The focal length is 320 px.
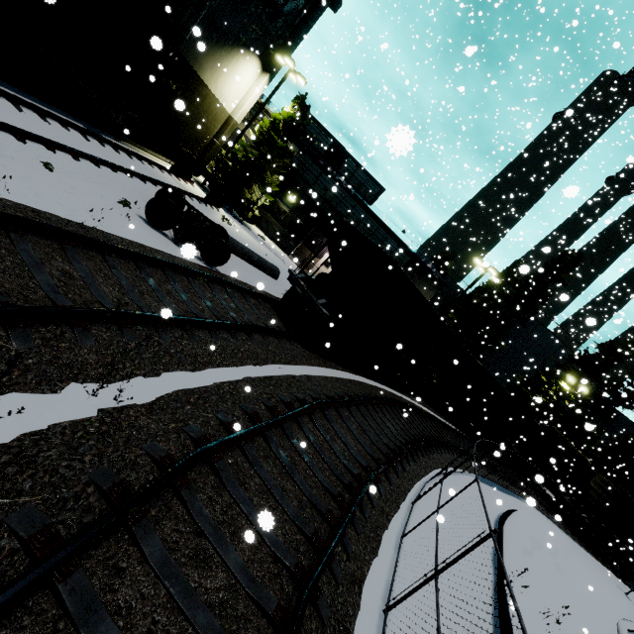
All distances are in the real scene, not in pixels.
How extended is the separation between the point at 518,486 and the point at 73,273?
28263mm

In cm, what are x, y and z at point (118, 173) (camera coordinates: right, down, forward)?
(-690, -497, 1102)

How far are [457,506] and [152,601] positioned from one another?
429 inches

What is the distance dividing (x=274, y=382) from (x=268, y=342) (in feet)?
5.80

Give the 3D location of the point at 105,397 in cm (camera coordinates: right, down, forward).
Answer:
(-276, 105, 413)

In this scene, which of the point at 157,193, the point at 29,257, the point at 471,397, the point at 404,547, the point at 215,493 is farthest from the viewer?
the point at 471,397

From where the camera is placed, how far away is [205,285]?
29.9 ft

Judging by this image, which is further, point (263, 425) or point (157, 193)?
point (157, 193)

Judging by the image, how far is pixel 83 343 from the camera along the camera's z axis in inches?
174

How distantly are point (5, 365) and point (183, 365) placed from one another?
2.55m

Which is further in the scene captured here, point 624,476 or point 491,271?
point 624,476

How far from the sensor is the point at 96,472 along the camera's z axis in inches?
128

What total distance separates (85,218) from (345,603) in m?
8.98

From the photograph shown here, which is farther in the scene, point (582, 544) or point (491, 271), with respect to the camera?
point (582, 544)

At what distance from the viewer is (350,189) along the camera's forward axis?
26.8 meters

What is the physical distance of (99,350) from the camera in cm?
455

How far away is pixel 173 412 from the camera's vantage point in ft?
15.5

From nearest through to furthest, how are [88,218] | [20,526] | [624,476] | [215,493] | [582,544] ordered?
[20,526], [215,493], [88,218], [582,544], [624,476]

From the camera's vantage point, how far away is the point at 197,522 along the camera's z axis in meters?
3.63

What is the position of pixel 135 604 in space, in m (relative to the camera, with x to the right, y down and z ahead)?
(-1.56, 2.47, 2.72)

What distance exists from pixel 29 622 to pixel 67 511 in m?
0.77

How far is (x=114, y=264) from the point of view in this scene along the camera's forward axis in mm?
6426

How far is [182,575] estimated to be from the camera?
10.2 ft
